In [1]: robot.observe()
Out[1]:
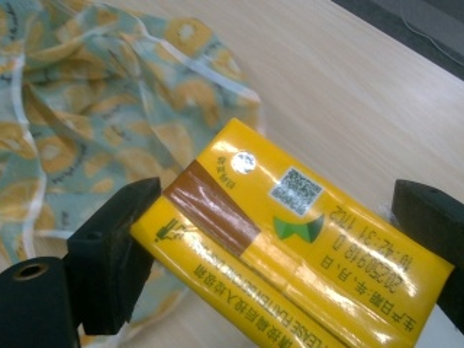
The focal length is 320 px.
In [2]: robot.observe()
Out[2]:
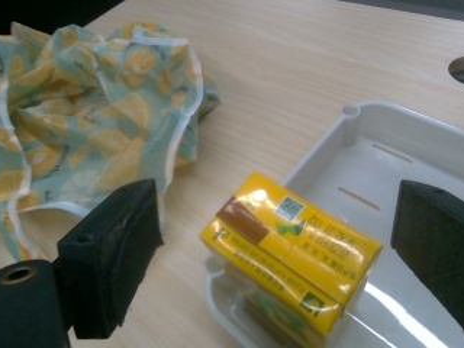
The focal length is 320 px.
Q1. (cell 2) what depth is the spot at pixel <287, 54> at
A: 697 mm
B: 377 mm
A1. B

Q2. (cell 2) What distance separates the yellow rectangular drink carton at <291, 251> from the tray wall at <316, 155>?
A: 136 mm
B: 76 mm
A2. A

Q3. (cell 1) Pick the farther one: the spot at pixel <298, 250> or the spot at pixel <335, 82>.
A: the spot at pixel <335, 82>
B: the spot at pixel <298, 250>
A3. A

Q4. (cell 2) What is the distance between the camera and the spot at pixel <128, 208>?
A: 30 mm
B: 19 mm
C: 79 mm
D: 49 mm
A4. C

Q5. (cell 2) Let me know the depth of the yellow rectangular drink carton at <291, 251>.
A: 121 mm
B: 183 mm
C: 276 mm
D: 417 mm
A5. A

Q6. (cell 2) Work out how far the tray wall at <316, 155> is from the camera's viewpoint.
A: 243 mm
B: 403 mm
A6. A

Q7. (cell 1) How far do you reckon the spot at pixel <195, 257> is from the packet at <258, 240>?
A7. 15 mm.

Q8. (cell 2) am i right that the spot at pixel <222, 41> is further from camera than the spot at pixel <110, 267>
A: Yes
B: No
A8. A

